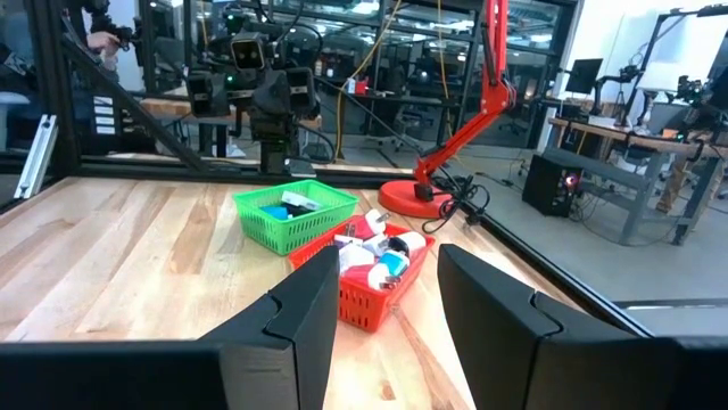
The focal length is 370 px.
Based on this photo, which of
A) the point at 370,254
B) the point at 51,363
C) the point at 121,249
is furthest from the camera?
the point at 121,249

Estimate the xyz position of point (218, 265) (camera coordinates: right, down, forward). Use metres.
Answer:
(-0.174, 0.074, 0.445)

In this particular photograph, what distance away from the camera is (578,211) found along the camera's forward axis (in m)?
3.347

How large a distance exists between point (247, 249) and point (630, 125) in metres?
3.878

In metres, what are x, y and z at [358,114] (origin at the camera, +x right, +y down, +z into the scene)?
(-0.065, -1.185, 4.905)

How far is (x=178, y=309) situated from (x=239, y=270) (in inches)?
3.44

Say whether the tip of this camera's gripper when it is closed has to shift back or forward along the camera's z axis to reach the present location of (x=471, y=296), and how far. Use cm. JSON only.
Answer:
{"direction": "back", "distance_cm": 2.7}

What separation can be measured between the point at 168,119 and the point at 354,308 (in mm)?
1574

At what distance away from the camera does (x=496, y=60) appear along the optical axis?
51.0 cm

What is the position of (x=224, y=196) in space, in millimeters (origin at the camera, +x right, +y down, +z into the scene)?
(-245, -14, 652)

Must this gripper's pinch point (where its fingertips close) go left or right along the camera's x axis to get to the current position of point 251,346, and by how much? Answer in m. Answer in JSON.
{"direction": "left", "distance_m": 0.024}

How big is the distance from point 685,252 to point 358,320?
3.579 meters

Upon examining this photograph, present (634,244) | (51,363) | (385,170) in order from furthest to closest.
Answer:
(634,244) → (385,170) → (51,363)

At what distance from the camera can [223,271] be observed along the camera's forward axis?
0.433 m

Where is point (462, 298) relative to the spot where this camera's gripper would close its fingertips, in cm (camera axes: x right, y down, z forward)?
(1.3, 0.4, -2.2)

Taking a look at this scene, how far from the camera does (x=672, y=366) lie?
1.42 inches

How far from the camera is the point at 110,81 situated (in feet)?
2.054

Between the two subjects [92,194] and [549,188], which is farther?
[549,188]

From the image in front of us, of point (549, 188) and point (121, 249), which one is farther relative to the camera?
point (549, 188)

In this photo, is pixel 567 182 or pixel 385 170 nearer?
pixel 385 170

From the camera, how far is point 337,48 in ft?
13.756

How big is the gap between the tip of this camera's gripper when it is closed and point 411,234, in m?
0.337

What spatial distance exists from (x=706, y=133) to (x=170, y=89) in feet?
12.747

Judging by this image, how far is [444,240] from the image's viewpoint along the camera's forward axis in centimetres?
59.0

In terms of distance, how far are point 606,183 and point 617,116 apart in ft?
2.224

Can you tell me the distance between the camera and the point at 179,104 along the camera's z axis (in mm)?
1623

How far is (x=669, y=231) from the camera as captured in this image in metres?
3.147
